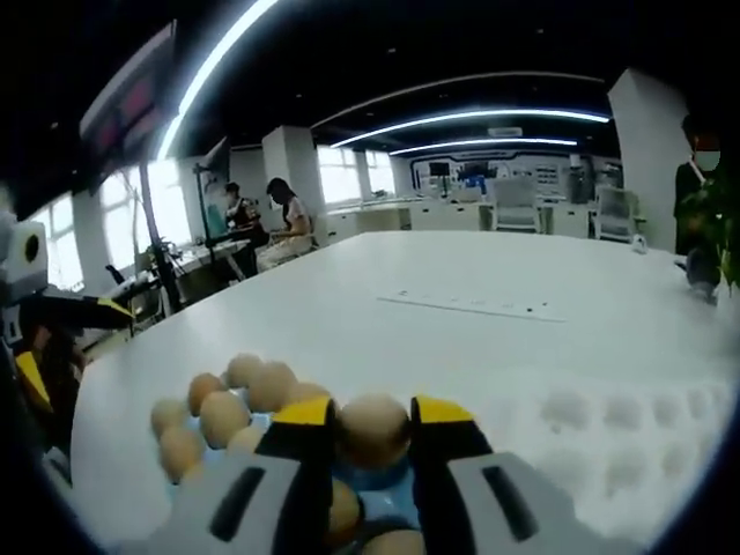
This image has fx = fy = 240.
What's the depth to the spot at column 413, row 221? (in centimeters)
About 257.9 centimeters.
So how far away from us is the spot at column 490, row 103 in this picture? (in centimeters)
About 315.5 centimeters.
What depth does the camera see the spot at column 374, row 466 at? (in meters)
About 0.085 meters.
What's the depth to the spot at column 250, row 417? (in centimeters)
About 13.3 centimeters.
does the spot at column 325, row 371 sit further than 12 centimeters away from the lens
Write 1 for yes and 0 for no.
1
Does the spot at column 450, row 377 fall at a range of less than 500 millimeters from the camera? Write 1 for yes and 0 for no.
1
